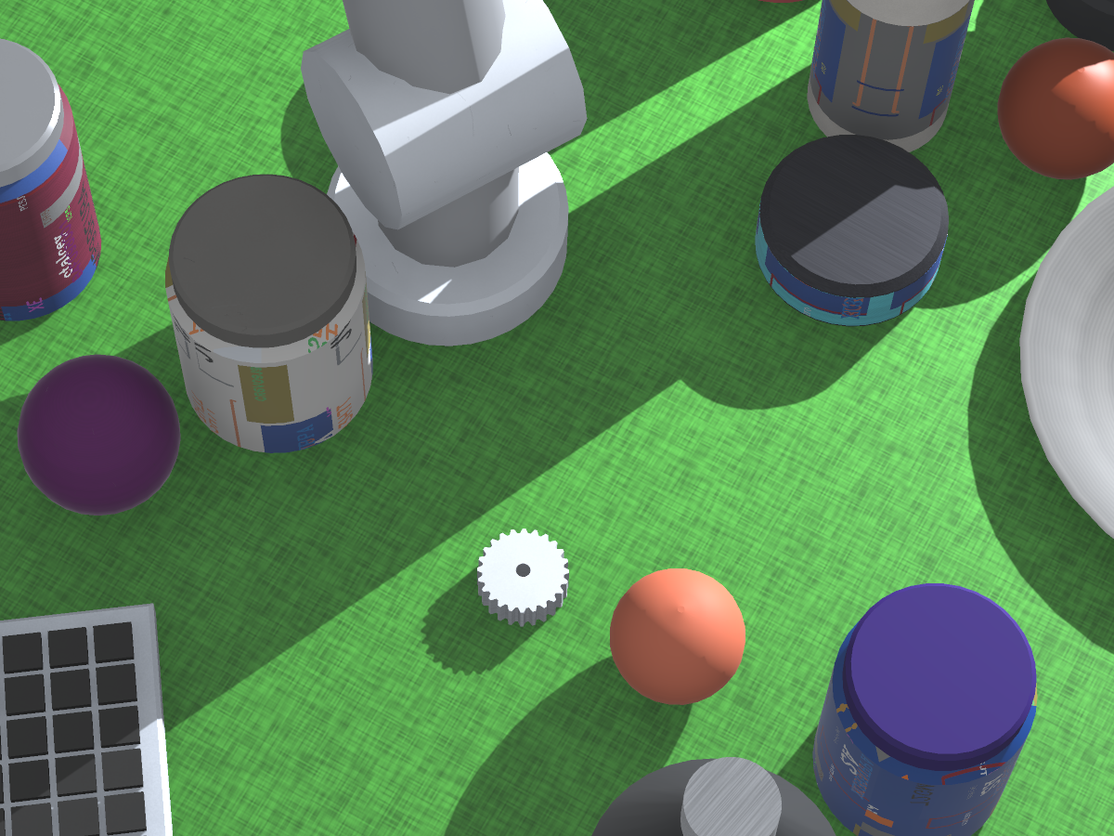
Input: How far away does the gear at <523, 577> sit from the point where this was shot? In m, please.
Output: 1.25 metres
Input: How far is the ball at <677, 636> away from the jar at <925, 713>? In m, please.
Output: 0.12 metres
Input: At what distance from the camera does the jar at <925, 713> appear? In m, please.
Output: 1.13 metres
Input: Compute the depth of the can at <851, 229> in camera coordinates. In m, please.
Output: 1.31 metres
Input: What is the distance between the camera and the surface at <632, 430>? In m, please.
Output: 1.30 metres
